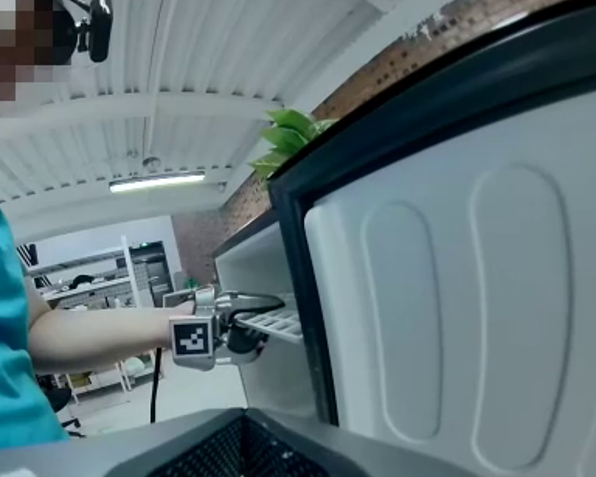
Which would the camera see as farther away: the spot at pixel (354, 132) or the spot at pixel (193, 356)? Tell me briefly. The spot at pixel (193, 356).
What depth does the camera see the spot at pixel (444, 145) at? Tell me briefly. 8.4 centimetres, roughly.
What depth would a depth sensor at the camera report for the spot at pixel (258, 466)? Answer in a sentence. The camera is 6.9 centimetres from the spot at pixel (258, 466).
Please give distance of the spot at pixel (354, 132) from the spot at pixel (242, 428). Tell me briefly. 13.4 centimetres or so.
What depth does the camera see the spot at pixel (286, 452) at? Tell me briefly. About 6.0 centimetres from the camera.
